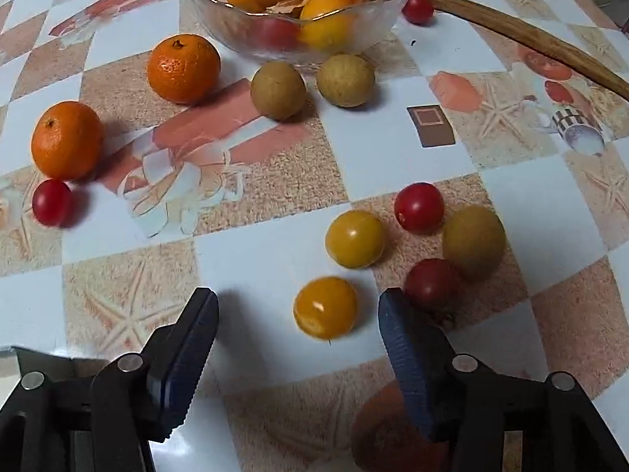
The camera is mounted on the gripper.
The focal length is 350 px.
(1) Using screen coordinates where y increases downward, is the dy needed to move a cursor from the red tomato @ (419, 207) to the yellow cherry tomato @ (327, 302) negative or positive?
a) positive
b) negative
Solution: a
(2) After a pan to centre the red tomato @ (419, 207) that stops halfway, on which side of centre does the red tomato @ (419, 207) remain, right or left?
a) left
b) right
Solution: b
